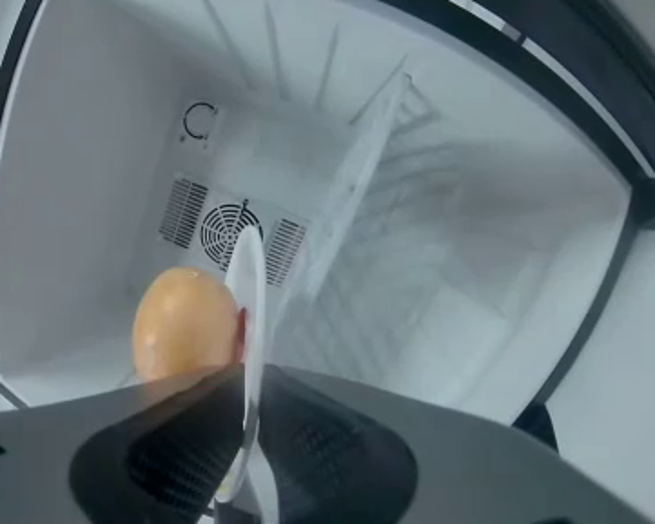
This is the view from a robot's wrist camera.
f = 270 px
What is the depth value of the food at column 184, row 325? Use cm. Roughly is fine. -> approximately 13 cm
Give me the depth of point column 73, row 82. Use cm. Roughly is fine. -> approximately 12 cm
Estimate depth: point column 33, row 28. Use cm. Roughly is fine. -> approximately 7 cm
